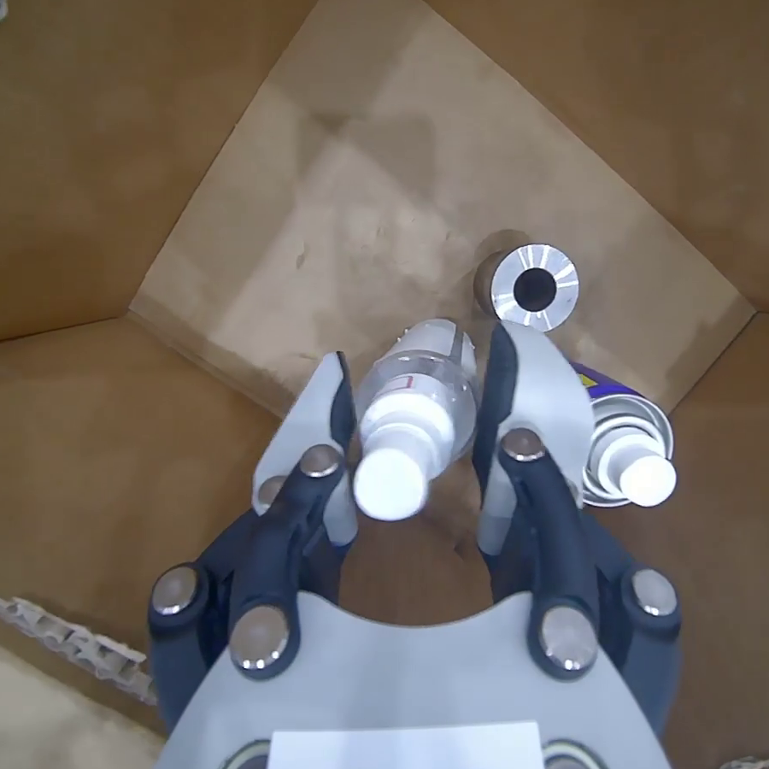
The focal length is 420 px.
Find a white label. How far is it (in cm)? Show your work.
Pixel: (407, 754)
Opposite edges: (269, 754), (542, 754)
Size in the image = 542 - 269 = 273 px
Real size ≈ 3.2 cm
Distance from the camera = focal length * real size / size in the image = 420 * 3.2 / 273 = 4.9 cm
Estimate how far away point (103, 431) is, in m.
0.153
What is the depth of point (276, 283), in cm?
22.3
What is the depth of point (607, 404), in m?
0.151
